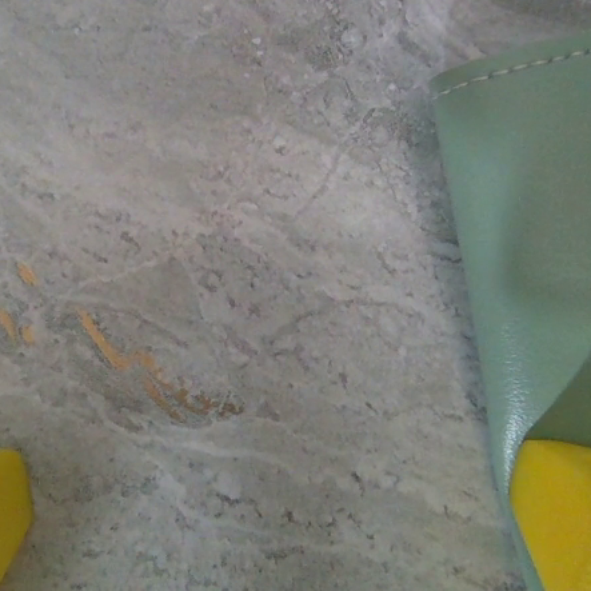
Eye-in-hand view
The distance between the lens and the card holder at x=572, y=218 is 8.2 cm.
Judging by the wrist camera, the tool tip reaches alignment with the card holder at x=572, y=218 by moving up.
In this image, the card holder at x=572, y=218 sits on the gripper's right.
